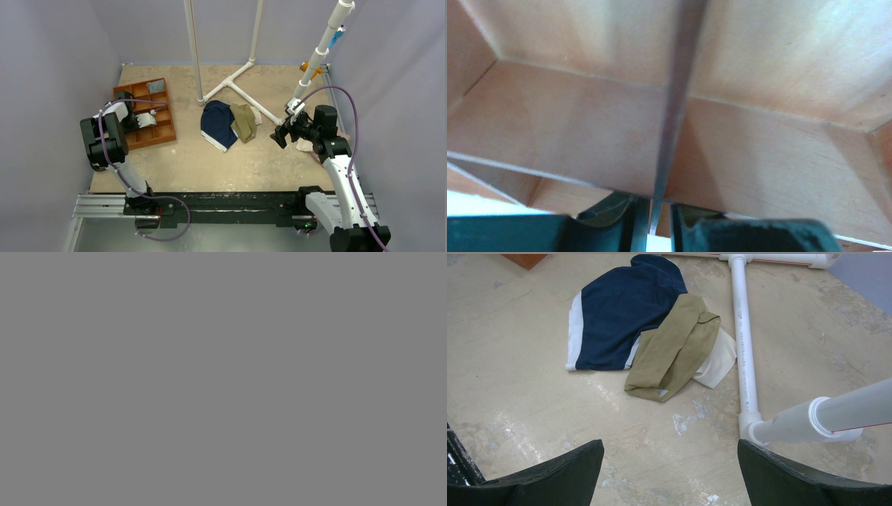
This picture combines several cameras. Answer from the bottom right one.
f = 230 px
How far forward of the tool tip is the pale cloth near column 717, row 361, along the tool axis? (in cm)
22.8 cm ahead.
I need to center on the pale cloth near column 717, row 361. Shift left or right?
That's right.
